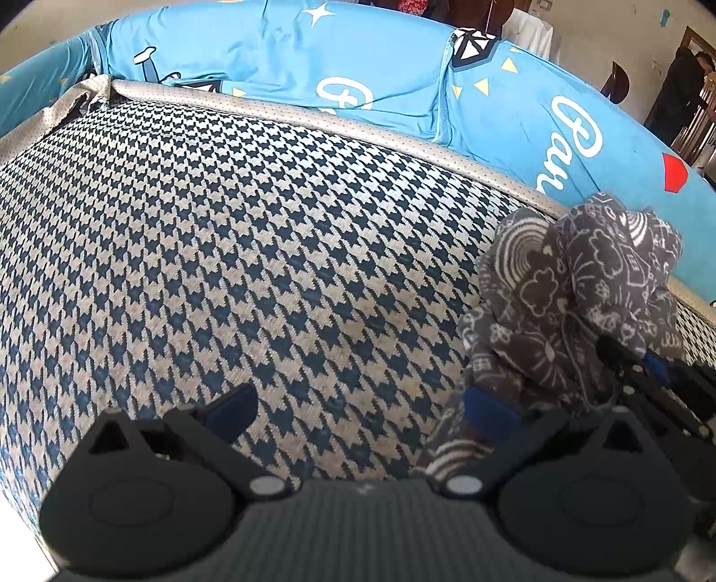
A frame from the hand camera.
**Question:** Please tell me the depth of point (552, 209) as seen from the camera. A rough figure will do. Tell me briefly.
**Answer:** The z-distance from the camera to point (552, 209) is 35 centimeters.

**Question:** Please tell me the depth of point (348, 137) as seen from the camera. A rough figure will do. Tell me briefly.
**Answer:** The z-distance from the camera to point (348, 137) is 37 centimeters.

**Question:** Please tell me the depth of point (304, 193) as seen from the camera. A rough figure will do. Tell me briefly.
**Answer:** The z-distance from the camera to point (304, 193) is 29 centimeters.

